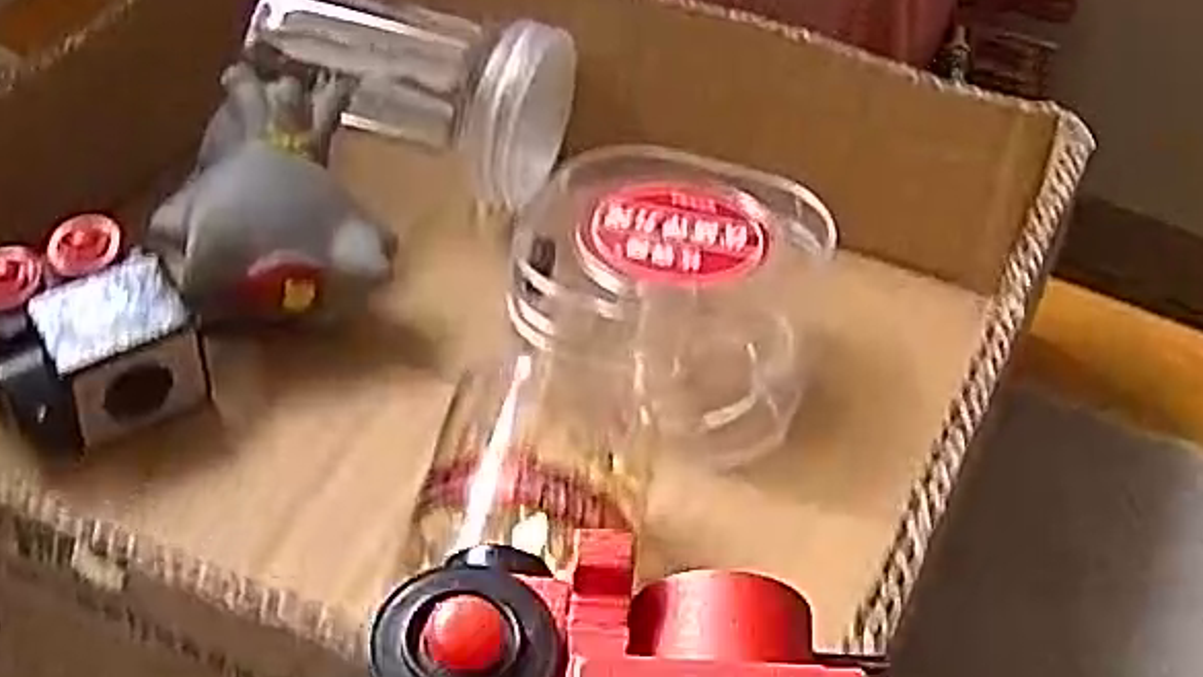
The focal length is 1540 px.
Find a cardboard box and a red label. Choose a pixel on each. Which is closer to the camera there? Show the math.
Cardboard box: at (144, 603), depth: about 25.0 cm
Red label: at (659, 233), depth: about 37.0 cm
Compare the depths: 25.0 < 37.0
Closer to the camera: cardboard box
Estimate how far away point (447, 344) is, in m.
0.39
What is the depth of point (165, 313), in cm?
34.4
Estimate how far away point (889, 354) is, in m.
0.41
